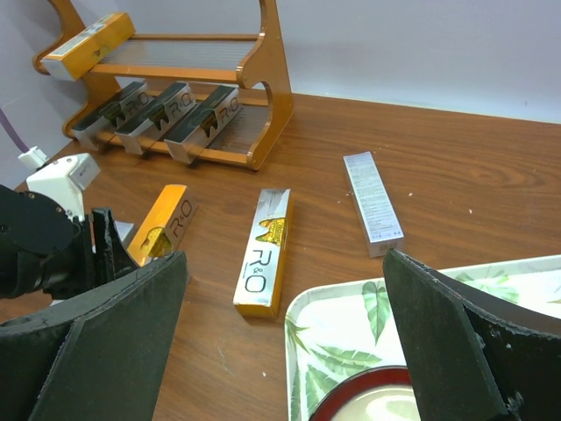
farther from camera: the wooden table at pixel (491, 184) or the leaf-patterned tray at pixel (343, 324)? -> the wooden table
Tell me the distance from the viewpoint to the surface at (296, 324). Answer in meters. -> about 0.419 m
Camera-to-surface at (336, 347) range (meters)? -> about 0.394 m
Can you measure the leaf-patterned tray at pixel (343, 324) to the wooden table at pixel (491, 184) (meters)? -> about 0.311 m
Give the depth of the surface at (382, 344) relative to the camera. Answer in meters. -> about 0.388 m
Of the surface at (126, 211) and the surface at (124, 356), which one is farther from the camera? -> the surface at (126, 211)
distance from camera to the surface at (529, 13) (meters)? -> about 0.504 m
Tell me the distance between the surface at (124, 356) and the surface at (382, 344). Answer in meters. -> about 0.347 m
